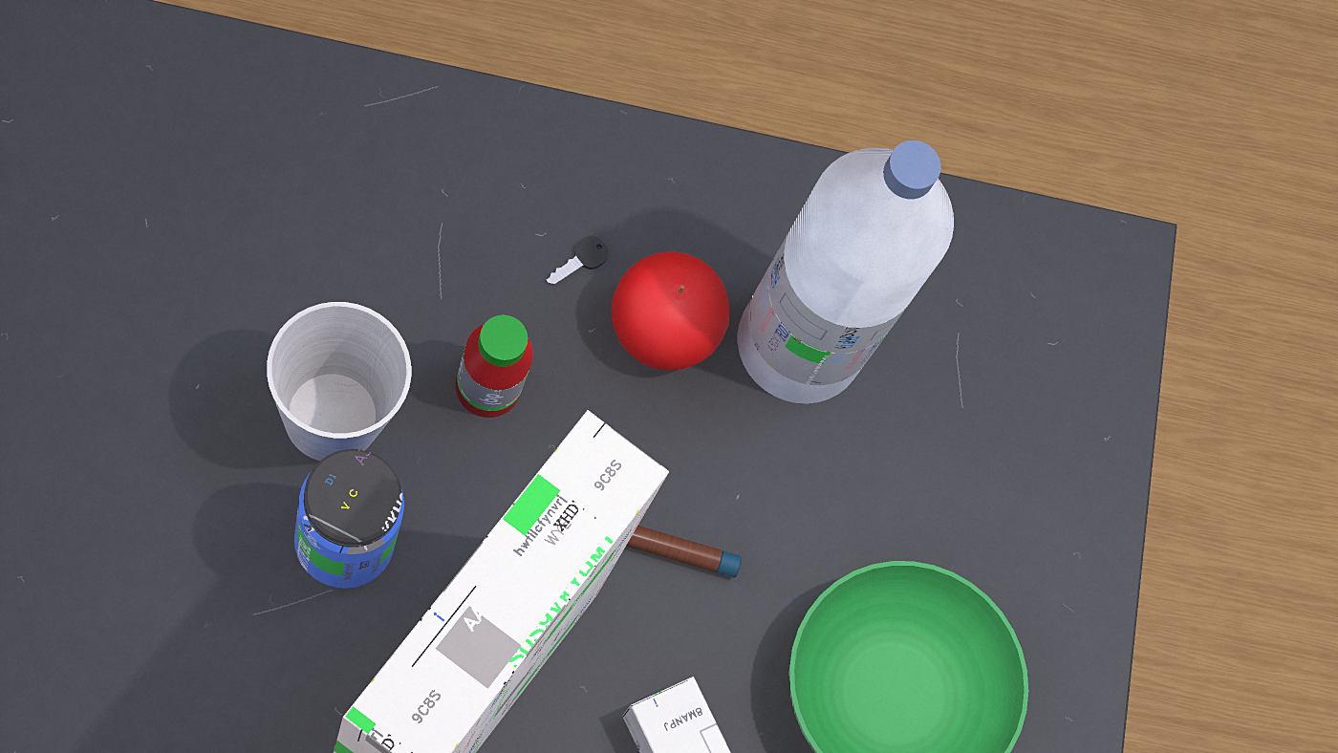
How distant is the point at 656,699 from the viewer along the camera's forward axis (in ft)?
5.53

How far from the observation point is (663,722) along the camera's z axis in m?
1.68

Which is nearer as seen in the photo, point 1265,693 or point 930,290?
point 930,290

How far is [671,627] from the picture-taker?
5.708 feet

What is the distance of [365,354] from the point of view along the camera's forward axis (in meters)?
1.72

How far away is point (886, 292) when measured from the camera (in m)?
1.60

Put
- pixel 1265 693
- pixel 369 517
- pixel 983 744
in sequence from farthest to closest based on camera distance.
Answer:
pixel 1265 693
pixel 983 744
pixel 369 517

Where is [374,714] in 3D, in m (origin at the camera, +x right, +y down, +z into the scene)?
(-0.154, 0.177, 1.399)

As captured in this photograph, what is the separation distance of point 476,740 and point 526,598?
173 millimetres

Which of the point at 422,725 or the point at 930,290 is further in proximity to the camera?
the point at 930,290

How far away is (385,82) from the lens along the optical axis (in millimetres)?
1828

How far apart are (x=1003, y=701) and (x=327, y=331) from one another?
497 millimetres

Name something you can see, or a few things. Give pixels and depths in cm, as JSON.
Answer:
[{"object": "jar", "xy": [348, 518], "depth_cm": 161.2}]

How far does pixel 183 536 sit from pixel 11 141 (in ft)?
0.96

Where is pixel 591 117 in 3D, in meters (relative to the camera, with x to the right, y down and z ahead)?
(-0.054, -0.179, 1.845)

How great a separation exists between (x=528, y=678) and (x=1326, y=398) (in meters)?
1.31

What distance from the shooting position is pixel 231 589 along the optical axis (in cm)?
170.0

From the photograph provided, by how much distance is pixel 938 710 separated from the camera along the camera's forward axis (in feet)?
5.73
